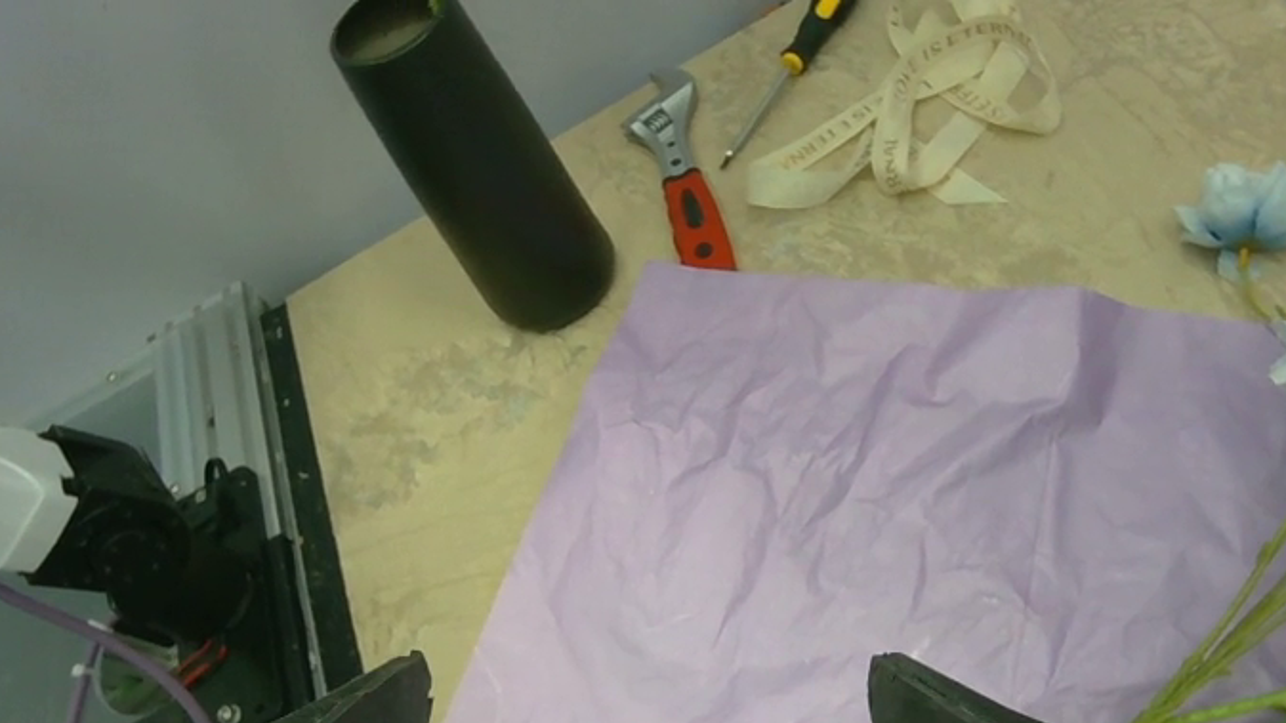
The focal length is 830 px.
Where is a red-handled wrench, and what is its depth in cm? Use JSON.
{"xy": [661, 123], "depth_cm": 62.5}
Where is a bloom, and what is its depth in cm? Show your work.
Location: (1250, 214)
Opposite edges: (1209, 170), (1272, 248)
Apparent span = √((1272 - 1209)² + (248 - 170)²) = 100 px
True span ≈ 5.3 cm
Distance from the camera = focal length × true span / apparent span = 830 × 5.3 / 100 = 44.0 cm
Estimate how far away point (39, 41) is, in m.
0.519
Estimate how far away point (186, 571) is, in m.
0.480
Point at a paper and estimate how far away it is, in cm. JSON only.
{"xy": [970, 481], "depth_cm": 42.8}
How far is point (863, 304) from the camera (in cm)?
49.1
